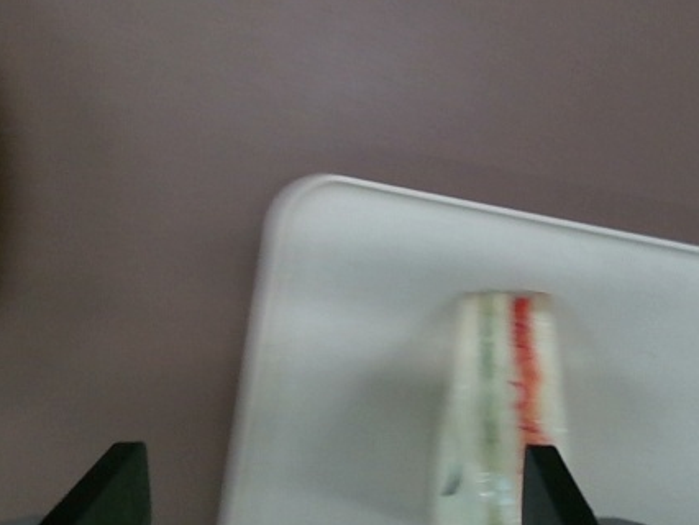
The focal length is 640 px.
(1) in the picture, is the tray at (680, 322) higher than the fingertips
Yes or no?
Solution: yes
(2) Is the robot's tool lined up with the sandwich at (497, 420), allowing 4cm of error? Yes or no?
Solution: no
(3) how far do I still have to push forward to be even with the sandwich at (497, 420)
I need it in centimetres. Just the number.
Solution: 13
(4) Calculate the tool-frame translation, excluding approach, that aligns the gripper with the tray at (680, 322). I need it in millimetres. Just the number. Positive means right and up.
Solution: +177, -22
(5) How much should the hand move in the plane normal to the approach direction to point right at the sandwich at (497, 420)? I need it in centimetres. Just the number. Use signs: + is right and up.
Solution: +6, -5
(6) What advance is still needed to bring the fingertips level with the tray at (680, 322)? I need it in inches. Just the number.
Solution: 8
